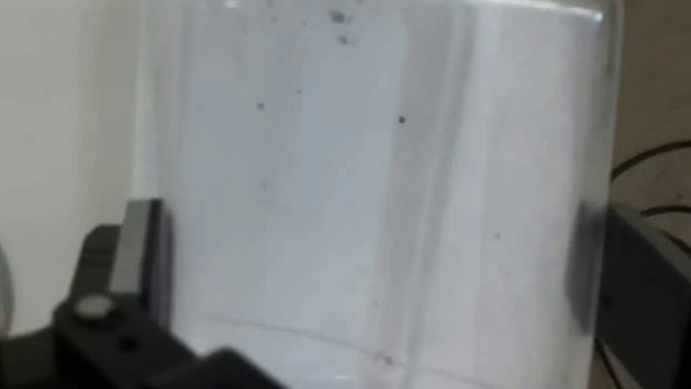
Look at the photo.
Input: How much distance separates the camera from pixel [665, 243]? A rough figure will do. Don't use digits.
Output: six inches
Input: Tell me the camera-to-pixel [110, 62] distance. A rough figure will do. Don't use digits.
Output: ten inches
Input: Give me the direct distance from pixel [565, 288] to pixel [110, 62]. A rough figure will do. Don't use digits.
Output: six inches
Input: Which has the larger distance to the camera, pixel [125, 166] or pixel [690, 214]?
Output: pixel [690, 214]
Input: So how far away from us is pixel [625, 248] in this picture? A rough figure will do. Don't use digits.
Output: six inches
